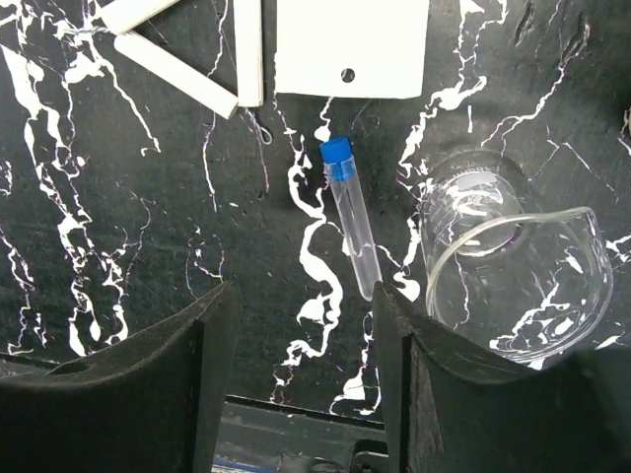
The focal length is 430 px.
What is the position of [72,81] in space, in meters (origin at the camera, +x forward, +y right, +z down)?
(0.198, -0.111, -0.071)

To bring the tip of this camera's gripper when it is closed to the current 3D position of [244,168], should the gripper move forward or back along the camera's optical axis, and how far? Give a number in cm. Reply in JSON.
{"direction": "forward", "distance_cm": 5.6}

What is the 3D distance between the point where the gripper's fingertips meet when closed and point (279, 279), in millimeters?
83

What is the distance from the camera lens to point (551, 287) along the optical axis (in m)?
0.210

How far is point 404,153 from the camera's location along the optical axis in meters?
0.191

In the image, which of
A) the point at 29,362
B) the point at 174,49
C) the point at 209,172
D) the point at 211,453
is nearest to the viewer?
the point at 211,453

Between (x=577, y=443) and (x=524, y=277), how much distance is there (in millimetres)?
195

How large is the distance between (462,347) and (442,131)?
122mm

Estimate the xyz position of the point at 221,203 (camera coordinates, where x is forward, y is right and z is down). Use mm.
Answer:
(215, -47, -16)

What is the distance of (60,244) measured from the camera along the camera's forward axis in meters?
0.240

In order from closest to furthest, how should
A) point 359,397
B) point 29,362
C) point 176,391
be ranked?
point 176,391
point 359,397
point 29,362

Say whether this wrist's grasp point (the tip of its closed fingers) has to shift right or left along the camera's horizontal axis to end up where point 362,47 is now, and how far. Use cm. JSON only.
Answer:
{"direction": "right", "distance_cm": 2.3}

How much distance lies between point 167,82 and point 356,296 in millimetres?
139

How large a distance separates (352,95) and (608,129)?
108mm

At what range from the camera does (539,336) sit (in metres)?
0.224

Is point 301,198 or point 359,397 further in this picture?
point 359,397

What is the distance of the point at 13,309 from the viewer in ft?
0.881

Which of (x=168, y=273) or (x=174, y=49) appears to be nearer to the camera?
(x=174, y=49)

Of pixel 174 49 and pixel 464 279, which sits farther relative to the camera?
pixel 464 279

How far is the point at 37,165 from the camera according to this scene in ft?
0.721

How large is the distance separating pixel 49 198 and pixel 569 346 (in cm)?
28.8

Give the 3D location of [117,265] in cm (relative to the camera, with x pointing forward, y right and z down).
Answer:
(24.1, -11.1, 1.6)

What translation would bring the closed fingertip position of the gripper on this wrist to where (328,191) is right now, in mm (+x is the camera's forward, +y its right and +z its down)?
(55, 10, -40)

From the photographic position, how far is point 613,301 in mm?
209

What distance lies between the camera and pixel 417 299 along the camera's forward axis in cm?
22.4

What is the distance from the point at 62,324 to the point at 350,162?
210mm

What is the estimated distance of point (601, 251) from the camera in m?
0.198
